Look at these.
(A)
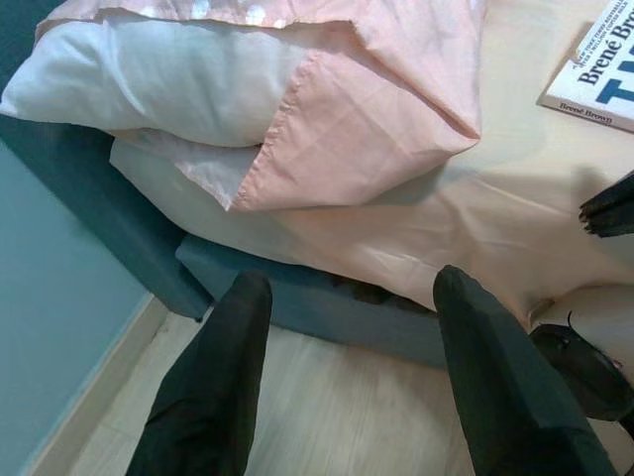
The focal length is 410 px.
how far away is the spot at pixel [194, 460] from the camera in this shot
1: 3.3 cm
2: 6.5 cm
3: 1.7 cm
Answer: 2
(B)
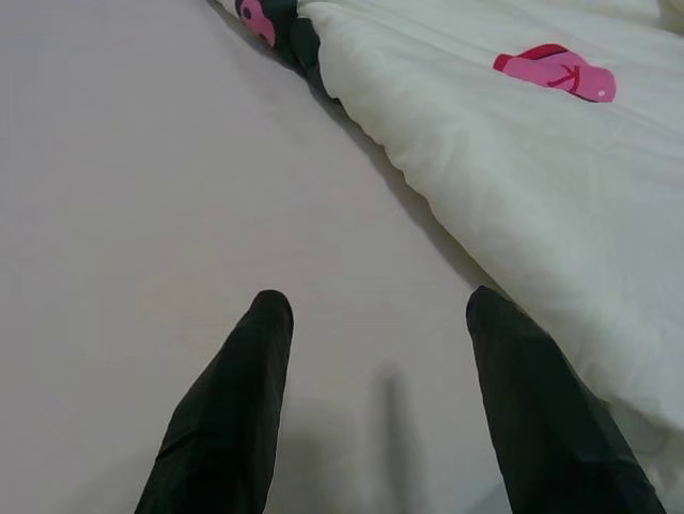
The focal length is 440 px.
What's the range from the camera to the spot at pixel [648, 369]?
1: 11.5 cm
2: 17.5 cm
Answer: 2
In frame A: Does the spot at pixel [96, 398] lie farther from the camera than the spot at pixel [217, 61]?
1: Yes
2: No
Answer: 1
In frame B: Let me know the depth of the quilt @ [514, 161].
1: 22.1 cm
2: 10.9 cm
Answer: 1
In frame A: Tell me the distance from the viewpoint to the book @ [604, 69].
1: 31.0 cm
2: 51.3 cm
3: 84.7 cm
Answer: 1
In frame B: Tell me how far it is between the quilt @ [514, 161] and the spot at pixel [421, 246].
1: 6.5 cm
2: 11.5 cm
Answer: 1
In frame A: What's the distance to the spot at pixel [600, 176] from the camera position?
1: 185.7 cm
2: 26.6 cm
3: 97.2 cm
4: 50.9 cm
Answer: 2
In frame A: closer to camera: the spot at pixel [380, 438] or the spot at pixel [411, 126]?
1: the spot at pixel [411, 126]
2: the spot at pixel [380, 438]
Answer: 1
